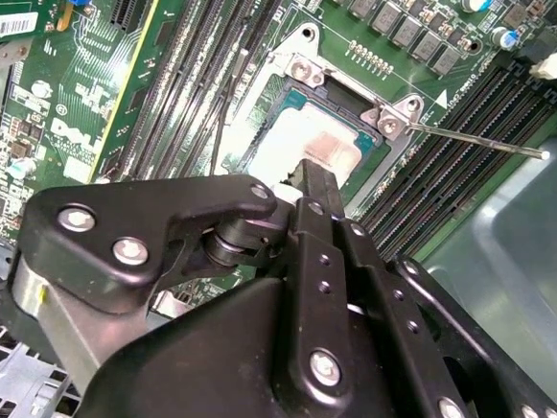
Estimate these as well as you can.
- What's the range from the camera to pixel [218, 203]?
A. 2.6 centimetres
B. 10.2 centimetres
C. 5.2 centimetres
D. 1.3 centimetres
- B
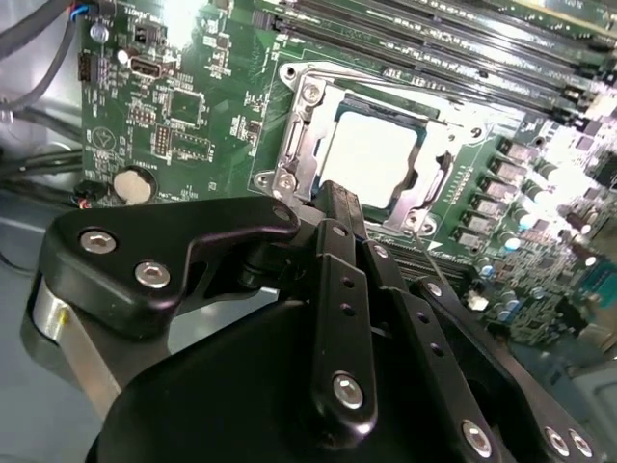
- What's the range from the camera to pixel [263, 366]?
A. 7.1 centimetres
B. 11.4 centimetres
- A
